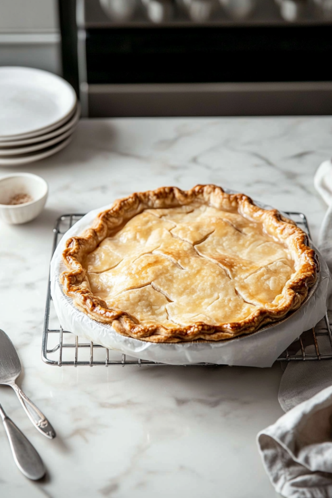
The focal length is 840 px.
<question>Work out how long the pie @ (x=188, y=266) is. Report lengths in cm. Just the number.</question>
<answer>25</answer>
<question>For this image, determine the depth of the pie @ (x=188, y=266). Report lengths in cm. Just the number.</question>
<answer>84</answer>
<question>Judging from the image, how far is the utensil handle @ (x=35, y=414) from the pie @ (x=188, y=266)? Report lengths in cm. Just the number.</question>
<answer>21</answer>
